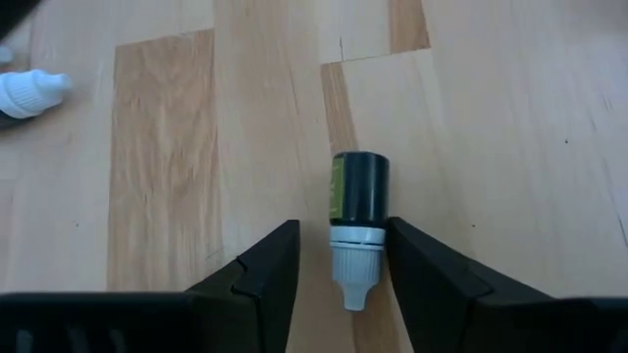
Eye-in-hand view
Operator: Is the white-tipped bottle at (33,89) within 5 cm of the gripper's line of approach? (Y/N)
Robot: N
Operator: Work out how far the white-tipped bottle at (33,89) is from the camera's viewpoint. Give it in centimeters.
Robot: Estimated at 12.2 cm.
